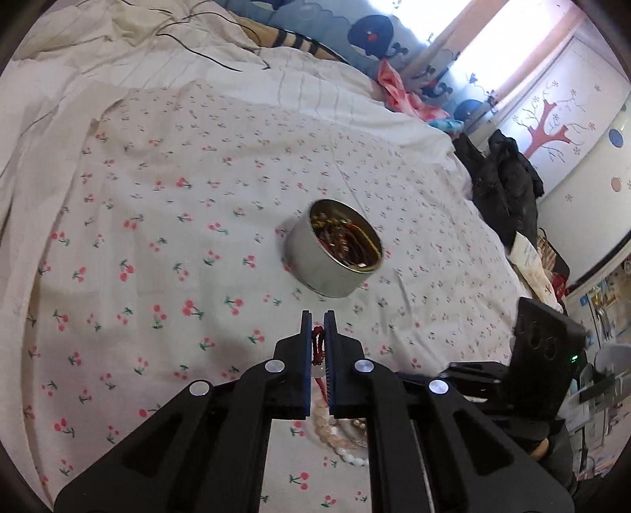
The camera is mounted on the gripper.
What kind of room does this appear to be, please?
A bedroom
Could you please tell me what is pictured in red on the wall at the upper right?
A tree with bare branches
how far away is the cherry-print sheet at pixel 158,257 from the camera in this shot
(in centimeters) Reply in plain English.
The scene depth at the cherry-print sheet at pixel 158,257 is 16.1 cm.
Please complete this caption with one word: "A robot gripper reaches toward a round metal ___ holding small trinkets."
tin
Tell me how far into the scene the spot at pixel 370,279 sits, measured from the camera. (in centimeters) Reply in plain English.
By my estimate, the spot at pixel 370,279 is 28.7 cm from the camera.
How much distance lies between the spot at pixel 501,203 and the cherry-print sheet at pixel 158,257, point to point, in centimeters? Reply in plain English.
The vector from the spot at pixel 501,203 to the cherry-print sheet at pixel 158,257 has a length of 99.1 cm.
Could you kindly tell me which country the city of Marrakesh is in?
Morocco
